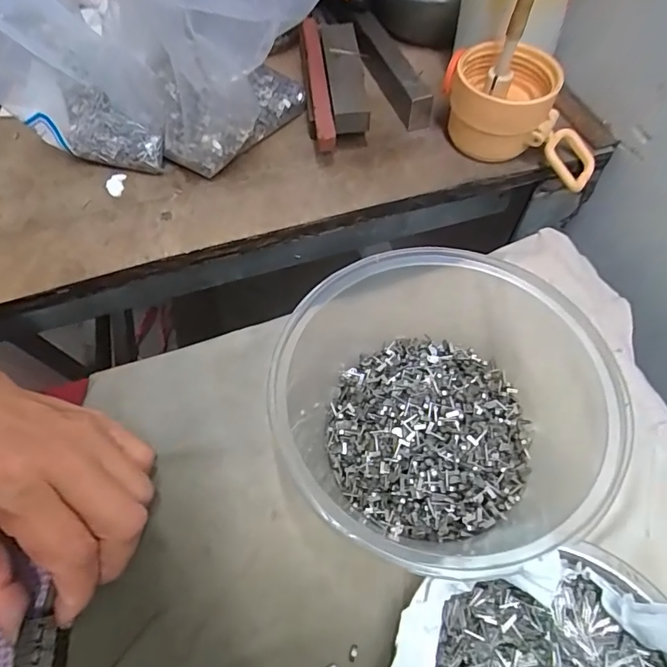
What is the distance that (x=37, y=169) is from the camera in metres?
0.33

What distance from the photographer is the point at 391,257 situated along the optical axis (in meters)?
0.23

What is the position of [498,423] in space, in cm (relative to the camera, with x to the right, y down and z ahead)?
(8.2, 4.5, 23.5)

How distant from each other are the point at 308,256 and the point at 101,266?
0.14 meters

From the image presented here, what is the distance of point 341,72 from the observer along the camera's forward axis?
1.106ft

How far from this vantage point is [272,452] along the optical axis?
247 mm

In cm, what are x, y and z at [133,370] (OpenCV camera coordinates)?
(-12.3, 2.3, 28.9)

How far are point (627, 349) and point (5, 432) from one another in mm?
332

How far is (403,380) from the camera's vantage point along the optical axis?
0.25m

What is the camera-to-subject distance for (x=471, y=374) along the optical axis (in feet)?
0.81

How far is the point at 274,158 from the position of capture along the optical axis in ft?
1.09

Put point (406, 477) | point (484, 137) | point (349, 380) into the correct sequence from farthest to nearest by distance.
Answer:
point (484, 137), point (349, 380), point (406, 477)

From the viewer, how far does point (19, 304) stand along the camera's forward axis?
0.923 ft

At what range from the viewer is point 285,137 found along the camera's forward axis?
342 millimetres

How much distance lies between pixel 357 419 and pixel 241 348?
0.284ft

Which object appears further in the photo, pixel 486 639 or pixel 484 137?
pixel 484 137

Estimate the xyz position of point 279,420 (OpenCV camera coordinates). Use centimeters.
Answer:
(-2.2, 3.5, 19.0)

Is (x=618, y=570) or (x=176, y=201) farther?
(x=176, y=201)

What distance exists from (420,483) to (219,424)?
11.1 centimetres

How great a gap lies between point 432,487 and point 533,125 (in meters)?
0.23

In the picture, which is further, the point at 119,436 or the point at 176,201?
the point at 176,201

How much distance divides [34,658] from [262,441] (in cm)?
13.0

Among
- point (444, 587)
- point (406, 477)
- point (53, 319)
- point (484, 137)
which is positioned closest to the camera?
point (444, 587)
